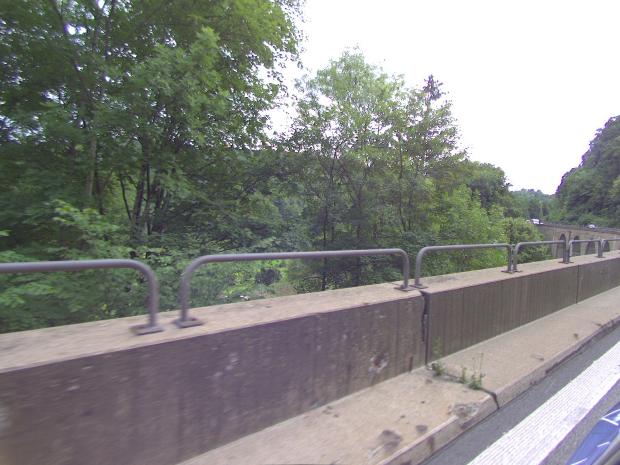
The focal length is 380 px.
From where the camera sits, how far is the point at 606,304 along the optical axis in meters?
7.01

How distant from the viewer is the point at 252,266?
8.85 metres

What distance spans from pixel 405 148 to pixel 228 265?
10646 millimetres

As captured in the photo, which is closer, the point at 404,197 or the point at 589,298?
the point at 589,298

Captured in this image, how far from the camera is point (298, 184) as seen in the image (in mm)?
16127

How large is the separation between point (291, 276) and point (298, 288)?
75cm

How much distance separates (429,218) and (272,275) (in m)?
8.38

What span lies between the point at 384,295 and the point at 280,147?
915 centimetres

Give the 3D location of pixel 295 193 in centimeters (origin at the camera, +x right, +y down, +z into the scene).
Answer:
(-75, -195, 2015)

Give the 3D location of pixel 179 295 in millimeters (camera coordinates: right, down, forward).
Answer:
(-3433, 1597, 10084)

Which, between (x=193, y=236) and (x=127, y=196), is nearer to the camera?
(x=193, y=236)

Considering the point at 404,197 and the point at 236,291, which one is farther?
the point at 404,197

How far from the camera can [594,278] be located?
7.65 metres

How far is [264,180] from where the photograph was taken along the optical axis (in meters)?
17.4

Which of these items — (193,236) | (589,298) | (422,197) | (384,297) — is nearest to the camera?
(589,298)

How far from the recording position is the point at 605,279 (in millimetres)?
8265

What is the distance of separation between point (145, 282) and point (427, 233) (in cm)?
1162

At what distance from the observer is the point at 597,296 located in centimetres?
778

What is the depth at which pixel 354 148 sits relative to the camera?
577 inches

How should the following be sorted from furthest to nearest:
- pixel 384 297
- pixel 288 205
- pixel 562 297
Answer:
pixel 384 297
pixel 288 205
pixel 562 297

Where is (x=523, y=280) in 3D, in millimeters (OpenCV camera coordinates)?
(2926, 634, 5316)

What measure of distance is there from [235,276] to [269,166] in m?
6.32

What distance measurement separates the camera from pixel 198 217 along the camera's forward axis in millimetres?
13774
